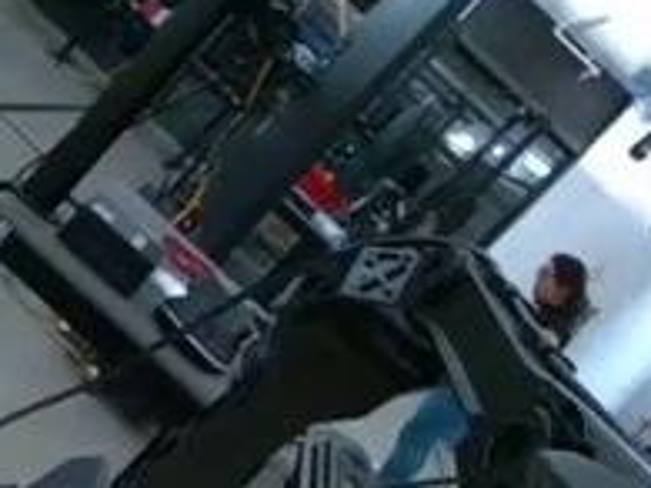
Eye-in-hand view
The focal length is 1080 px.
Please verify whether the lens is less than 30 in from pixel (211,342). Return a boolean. False
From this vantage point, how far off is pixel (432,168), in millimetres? Approx. 4975 mm.
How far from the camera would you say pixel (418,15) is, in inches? Approx. 49.7 in.
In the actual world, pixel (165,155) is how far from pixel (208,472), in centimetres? Approx. 371.2 cm.
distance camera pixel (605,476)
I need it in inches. Approx. 4.0 in.
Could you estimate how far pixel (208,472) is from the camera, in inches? Approx. 26.0 in.
